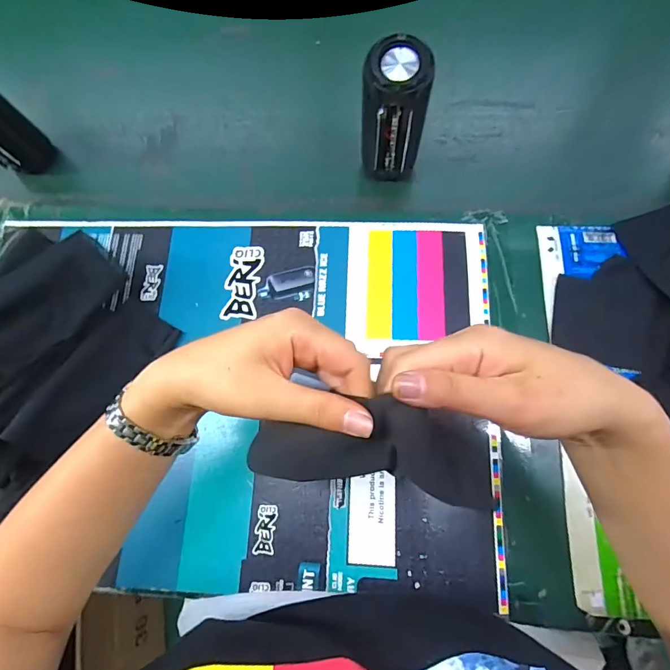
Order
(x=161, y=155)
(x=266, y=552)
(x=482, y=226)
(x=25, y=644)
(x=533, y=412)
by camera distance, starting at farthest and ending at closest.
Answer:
(x=161, y=155) → (x=482, y=226) → (x=266, y=552) → (x=25, y=644) → (x=533, y=412)

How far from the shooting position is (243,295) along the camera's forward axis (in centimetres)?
44.8

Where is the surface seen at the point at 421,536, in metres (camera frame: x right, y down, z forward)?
(0.077, 0.180, 0.366)

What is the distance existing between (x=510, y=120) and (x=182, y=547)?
0.588 meters

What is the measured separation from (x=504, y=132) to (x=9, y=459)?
0.614 meters

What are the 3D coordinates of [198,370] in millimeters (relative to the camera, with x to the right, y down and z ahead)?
(-78, 20, 234)

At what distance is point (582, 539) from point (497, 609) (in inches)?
3.80

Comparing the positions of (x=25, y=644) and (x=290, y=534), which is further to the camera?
(x=290, y=534)

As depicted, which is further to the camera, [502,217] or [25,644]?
[502,217]

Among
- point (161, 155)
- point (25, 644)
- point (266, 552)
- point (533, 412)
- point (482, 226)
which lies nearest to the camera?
point (533, 412)

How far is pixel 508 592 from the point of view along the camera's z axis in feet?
1.162

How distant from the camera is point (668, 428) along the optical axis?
22.5cm

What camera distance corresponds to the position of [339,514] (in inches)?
14.94

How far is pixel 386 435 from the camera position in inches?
8.91

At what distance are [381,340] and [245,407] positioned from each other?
0.227 m

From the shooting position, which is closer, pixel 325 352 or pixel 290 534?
pixel 325 352

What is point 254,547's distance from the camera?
0.376 meters

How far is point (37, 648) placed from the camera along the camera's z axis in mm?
258

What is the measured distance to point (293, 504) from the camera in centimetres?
38.6

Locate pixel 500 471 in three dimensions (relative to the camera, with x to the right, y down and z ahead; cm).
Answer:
(15.3, 12.7, 38.2)

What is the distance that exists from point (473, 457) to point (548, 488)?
0.231ft

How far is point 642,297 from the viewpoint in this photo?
40.6cm

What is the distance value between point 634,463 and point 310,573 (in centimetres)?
27.2
